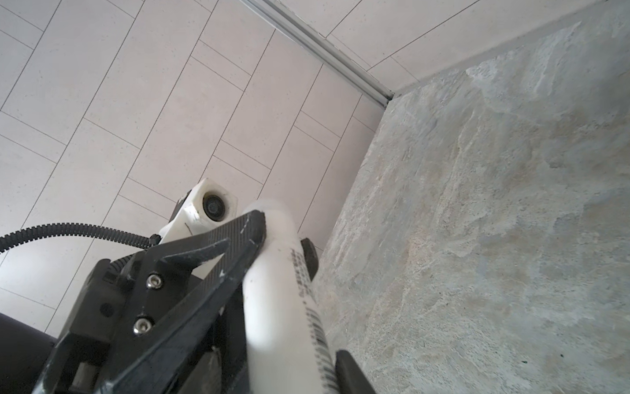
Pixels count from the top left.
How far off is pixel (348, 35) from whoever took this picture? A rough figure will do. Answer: 653 mm
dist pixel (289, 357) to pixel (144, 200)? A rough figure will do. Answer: 600 mm
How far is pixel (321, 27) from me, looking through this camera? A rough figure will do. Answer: 662 mm
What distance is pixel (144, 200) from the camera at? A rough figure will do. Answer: 568 mm
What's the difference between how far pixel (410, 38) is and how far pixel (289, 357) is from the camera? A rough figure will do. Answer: 518 mm
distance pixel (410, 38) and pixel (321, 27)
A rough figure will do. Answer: 189 mm
